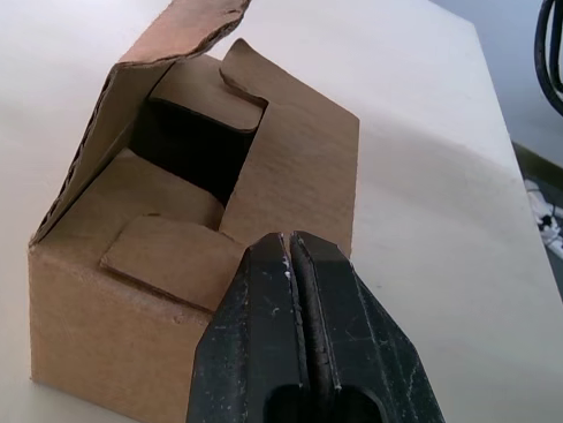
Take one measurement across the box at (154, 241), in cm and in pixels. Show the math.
Actual span ≈ 12.9 cm
Opposite edges: (32, 375), (300, 83)
Span in pixels = √((300 − 32)² + (375 − 83)²) = 396 px
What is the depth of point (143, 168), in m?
0.117
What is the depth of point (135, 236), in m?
0.097
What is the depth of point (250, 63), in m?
0.165
